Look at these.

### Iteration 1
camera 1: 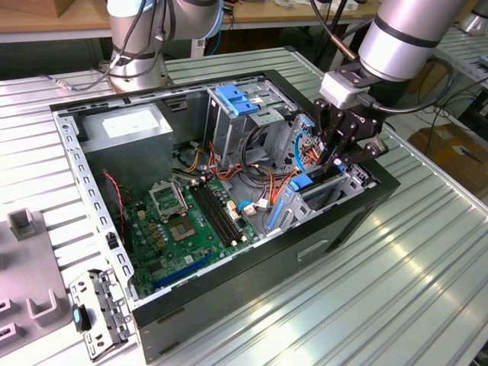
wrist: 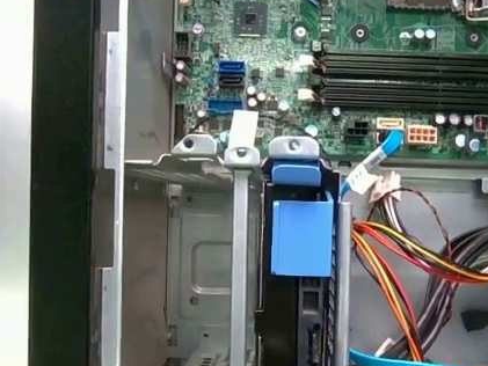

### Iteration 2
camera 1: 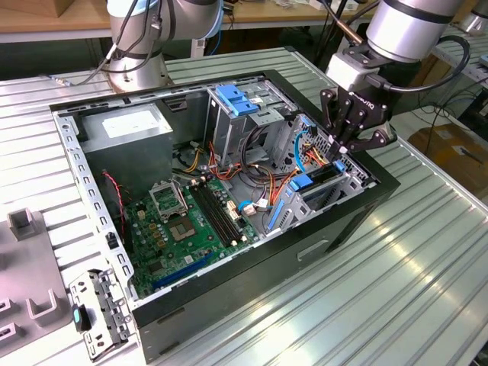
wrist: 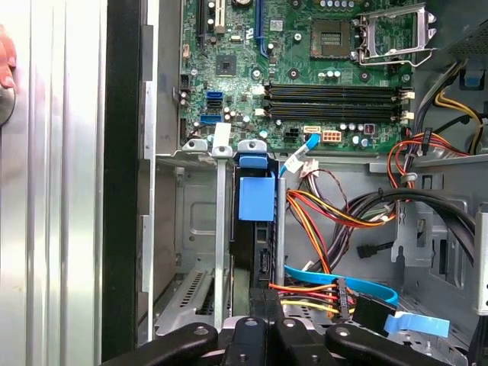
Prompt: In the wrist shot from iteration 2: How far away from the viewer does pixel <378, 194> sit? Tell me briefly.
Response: 28.9 cm.

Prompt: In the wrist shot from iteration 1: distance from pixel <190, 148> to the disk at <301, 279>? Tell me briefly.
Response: Roughly 6.1 cm.

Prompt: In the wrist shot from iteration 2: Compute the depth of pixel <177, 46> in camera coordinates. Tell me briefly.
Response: About 32.0 cm from the camera.

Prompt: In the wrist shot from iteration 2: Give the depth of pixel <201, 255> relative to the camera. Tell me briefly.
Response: Close to 34.5 cm.

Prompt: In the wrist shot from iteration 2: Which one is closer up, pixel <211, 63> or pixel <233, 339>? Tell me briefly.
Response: Pixel <233, 339> is closer.

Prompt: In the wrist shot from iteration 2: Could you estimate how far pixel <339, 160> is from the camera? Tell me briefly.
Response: Depth: 33.7 cm.

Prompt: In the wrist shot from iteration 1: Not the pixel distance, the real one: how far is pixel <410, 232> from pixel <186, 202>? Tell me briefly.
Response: My estimate is 15.8 cm.

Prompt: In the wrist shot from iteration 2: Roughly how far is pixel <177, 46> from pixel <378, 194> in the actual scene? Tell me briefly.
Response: 25.7 cm or so.

